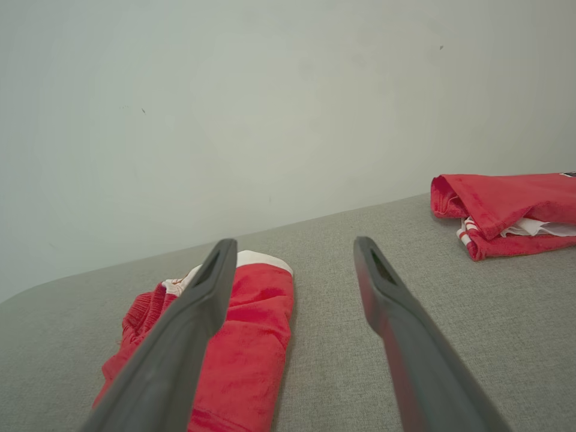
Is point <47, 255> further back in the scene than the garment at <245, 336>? Yes.
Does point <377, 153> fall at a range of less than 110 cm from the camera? Yes.
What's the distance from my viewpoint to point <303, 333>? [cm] Approximately 25.5 cm.
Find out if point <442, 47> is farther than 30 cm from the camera Yes.
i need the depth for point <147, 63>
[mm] Approximately 597 mm.
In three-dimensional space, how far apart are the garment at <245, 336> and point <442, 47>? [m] Approximately 0.585 m.
